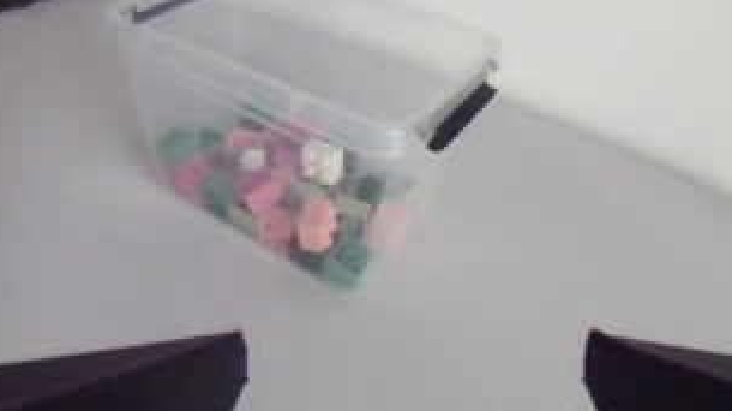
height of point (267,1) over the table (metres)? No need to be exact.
0.14 metres
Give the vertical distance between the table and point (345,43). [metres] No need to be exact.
0.13 metres
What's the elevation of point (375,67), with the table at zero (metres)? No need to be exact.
0.12 metres
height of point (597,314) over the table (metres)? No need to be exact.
0.00 metres
